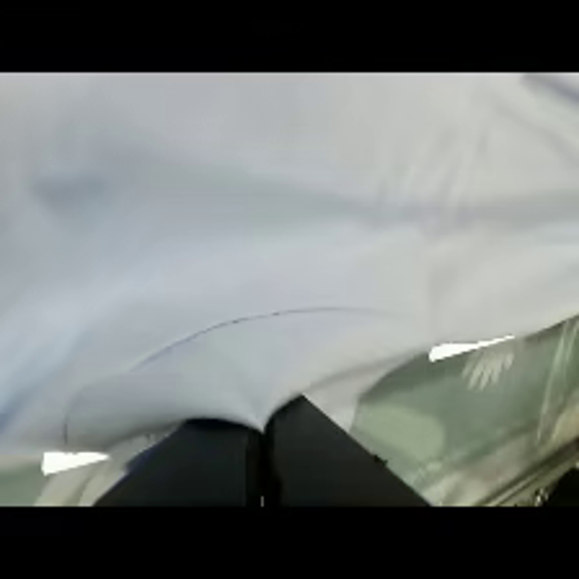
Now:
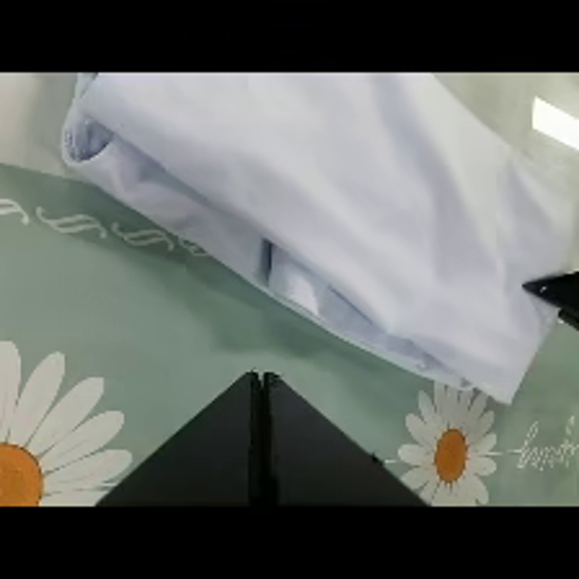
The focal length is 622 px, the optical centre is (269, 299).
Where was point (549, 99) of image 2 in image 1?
out of view
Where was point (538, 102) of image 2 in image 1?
out of view
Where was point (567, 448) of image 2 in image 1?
out of view
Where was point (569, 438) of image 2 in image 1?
out of view
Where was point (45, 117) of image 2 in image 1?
out of view
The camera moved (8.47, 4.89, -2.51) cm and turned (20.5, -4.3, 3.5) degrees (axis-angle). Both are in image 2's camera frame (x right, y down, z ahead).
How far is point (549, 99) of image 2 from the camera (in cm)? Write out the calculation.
In image 1: out of view, so can't triangulate
Depth by eye: about 53.7 cm
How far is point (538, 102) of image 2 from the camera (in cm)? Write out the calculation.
In image 1: out of view, so can't triangulate
Depth by eye: about 52.5 cm
